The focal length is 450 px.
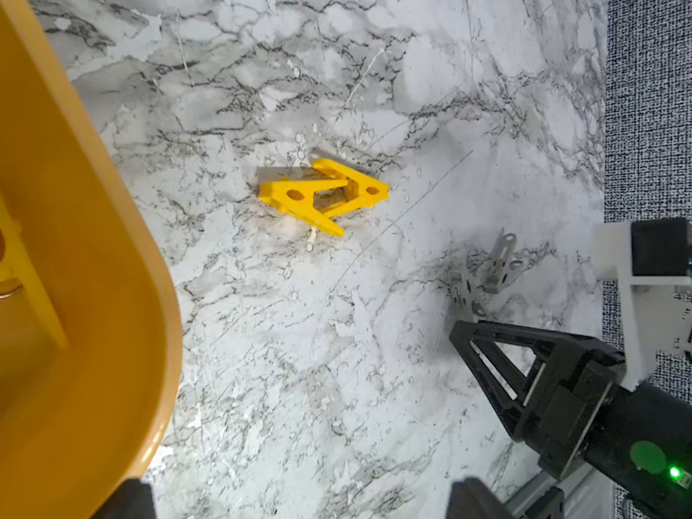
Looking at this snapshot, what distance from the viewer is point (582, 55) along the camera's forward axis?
51.6 centimetres

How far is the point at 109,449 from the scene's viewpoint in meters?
0.117

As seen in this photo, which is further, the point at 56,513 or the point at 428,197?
the point at 428,197

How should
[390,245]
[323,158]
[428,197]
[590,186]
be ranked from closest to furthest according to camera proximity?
[323,158] → [390,245] → [428,197] → [590,186]

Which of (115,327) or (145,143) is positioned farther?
(145,143)

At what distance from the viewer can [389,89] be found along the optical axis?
279 millimetres

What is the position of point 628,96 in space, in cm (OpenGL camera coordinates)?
(34.4, 19.2, -59.9)

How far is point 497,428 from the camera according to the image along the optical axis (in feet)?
1.339

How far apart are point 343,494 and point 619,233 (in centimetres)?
20.6

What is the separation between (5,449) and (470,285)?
296 mm

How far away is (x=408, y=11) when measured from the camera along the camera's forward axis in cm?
28.8

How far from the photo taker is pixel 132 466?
111 millimetres

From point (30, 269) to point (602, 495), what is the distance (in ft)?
2.263

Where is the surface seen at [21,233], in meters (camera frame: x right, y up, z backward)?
(-0.104, 0.008, -0.131)

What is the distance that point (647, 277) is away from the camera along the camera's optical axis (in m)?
0.255

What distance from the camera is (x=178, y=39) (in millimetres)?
176

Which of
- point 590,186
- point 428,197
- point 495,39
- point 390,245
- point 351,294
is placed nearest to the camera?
point 351,294

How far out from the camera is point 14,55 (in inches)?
3.60

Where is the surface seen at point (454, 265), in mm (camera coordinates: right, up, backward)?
(78, -3, -345)

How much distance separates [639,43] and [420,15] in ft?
1.418

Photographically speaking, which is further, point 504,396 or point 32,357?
point 504,396

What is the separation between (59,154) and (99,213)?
0.055ft

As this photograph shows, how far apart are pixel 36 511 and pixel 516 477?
424 mm
